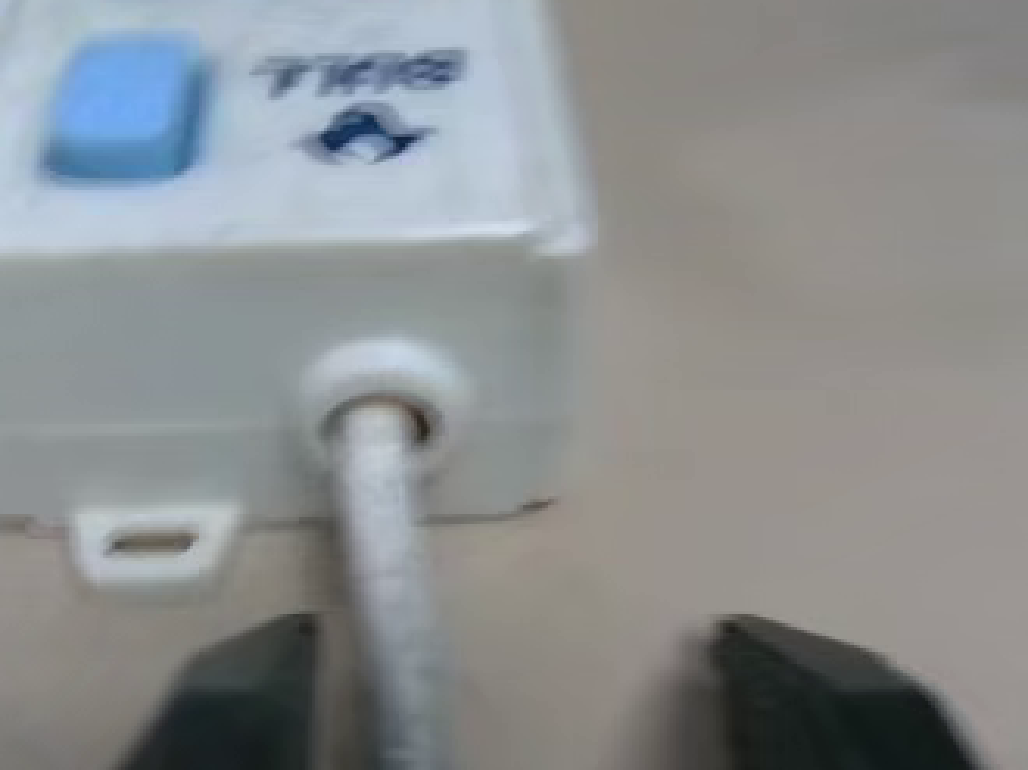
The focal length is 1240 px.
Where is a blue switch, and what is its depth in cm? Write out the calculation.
Location: (126, 110)
Endpoints: (51, 107), (200, 107)
Size in the image = 200 − 51 = 149 px
Real size ≈ 1.3 cm
Distance from the camera = focal length × real size ÷ size in the image = 1240 × 1.3 ÷ 149 = 10.8 cm
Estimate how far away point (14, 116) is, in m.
0.122
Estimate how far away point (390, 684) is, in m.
0.105
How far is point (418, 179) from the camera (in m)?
0.103
